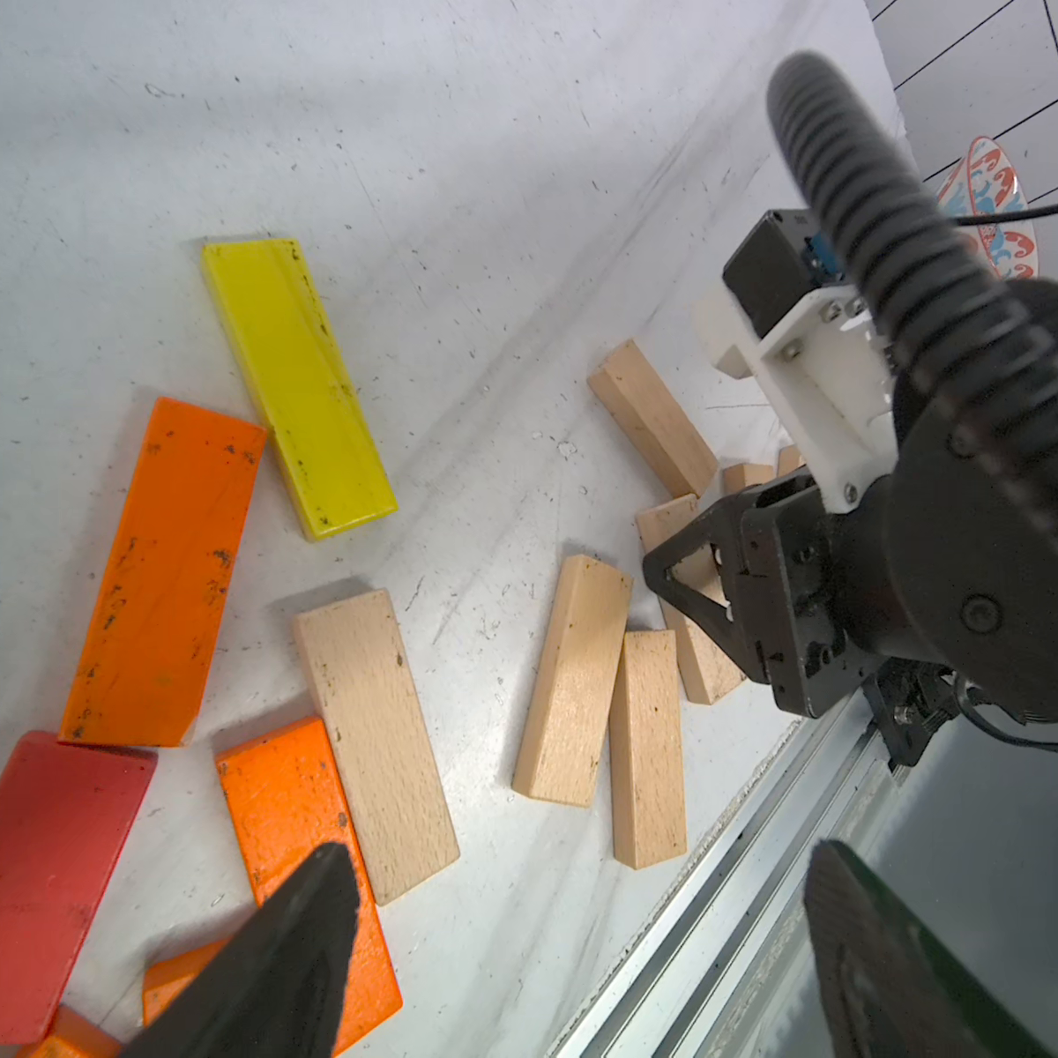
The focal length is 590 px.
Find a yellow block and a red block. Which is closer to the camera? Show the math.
Yellow block: at (259, 273), depth ≈ 18.5 cm
Red block: at (12, 916), depth ≈ 13.8 cm
Comparison: 13.8 < 18.5
Closer to the camera: red block
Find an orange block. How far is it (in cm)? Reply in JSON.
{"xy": [142, 674], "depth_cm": 15.7}
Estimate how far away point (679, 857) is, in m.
0.272
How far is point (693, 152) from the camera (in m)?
0.331
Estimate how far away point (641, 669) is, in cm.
25.3
